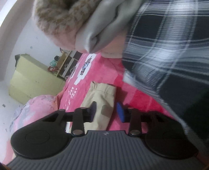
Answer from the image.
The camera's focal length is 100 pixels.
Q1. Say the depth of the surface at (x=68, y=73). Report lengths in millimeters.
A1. 1980mm

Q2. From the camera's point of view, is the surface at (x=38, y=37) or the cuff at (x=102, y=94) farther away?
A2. the surface at (x=38, y=37)

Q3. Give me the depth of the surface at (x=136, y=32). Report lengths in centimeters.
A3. 8.1cm

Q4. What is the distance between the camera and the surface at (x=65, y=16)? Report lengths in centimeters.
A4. 7.5cm

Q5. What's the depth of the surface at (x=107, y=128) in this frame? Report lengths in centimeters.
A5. 16.2cm

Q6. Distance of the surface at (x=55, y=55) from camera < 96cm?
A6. no

